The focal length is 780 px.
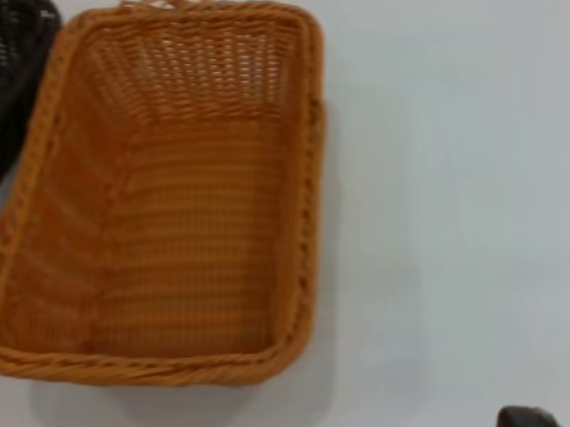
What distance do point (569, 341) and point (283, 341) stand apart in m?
0.200

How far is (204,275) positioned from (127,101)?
175 millimetres

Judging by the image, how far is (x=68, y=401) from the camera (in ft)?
1.678

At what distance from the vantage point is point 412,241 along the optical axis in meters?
0.556

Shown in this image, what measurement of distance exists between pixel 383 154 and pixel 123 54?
0.219 m

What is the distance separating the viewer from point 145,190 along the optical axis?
605 millimetres

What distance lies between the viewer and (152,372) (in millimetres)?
417

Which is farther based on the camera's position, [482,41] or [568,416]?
[482,41]

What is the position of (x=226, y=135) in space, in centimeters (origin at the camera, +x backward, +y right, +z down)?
(-63.0, -4.7, -6.3)

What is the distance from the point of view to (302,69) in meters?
0.567

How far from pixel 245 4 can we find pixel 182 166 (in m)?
0.133

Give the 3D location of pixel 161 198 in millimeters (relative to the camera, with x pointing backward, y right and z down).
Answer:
(-599, -94, -12)

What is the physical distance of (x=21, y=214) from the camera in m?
0.511

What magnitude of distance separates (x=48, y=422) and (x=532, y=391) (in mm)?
308

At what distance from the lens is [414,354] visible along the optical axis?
1.657ft

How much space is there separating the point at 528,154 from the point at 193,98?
10.59 inches

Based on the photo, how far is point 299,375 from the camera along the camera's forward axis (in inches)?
19.89

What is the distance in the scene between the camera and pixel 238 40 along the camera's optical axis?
2.015 feet

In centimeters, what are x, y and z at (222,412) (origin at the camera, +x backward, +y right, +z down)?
(-49.6, -4.0, 12.7)
